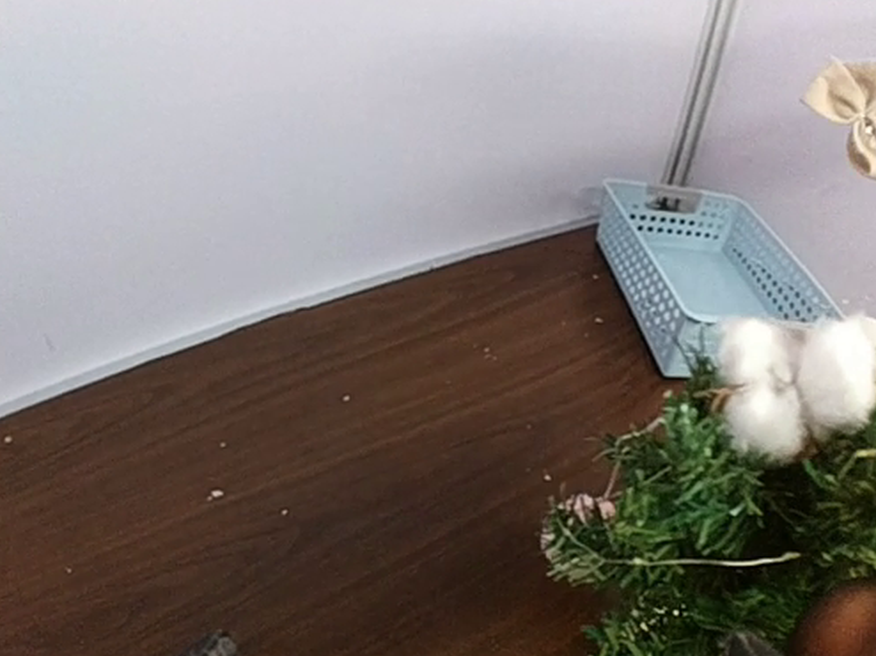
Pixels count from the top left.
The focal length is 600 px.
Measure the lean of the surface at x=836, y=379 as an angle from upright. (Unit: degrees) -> approximately 35 deg
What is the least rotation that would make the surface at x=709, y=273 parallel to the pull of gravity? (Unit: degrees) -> approximately 89 deg
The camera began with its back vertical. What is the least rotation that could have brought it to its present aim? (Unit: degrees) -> approximately 38 deg
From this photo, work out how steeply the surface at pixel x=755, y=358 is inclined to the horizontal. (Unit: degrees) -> approximately 36 deg
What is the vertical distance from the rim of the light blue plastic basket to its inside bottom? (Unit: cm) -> approximately 8 cm
